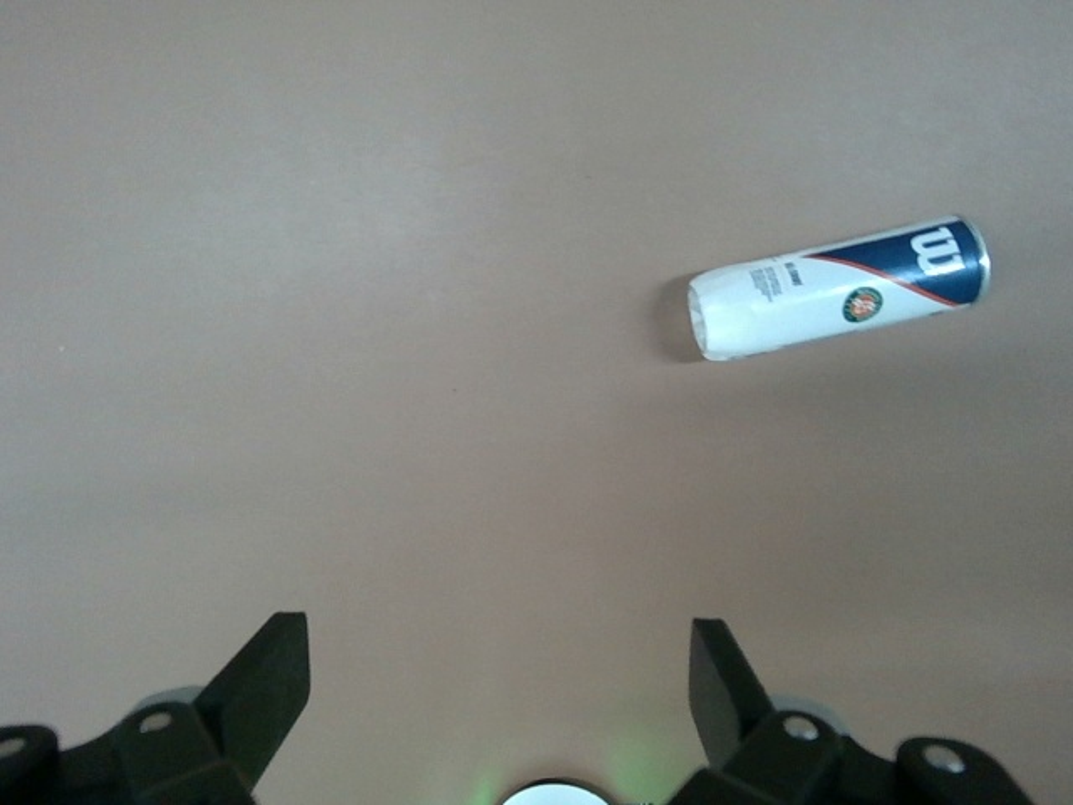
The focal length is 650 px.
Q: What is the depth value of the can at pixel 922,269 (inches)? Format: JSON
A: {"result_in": 19.0}
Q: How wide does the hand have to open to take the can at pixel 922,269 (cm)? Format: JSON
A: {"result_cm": 6.9}
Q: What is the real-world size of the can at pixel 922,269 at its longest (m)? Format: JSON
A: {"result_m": 0.220}
